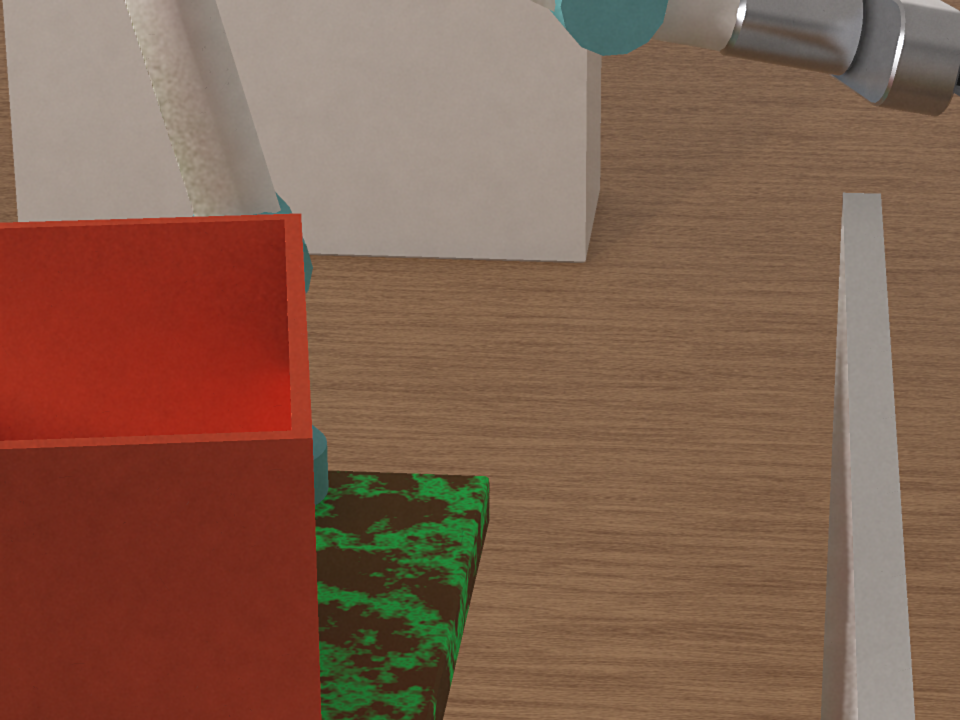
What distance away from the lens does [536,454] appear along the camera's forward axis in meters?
3.636

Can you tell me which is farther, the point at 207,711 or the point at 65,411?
the point at 65,411

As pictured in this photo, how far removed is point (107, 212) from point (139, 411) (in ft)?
9.583

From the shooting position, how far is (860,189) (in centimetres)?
454.3

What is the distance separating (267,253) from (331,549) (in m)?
0.229

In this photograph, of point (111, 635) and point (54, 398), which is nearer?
point (111, 635)

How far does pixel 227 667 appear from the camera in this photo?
3.873 feet

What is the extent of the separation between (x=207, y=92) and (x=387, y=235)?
2.761 metres

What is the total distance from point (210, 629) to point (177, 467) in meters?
0.071

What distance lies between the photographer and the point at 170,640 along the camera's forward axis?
117.4 centimetres

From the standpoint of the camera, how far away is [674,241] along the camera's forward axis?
4.334 m

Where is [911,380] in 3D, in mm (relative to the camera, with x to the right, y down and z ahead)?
(559, 27, 3844)

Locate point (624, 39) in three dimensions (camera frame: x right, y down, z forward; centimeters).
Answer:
(7.5, -16.6, 154.1)

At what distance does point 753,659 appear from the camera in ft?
10.312

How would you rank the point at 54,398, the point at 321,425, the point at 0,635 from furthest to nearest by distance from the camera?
the point at 321,425
the point at 54,398
the point at 0,635

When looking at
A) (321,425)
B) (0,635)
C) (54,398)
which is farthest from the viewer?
(321,425)

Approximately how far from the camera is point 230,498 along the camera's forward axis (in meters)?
1.153

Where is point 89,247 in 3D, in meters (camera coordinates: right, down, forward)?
(-0.181, -0.052, 1.376)

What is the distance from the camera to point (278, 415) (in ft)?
4.641

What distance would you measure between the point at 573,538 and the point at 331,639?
77.35 inches

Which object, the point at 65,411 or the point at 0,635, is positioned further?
the point at 65,411

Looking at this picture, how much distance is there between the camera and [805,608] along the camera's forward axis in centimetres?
325.1

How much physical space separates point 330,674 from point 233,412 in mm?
135
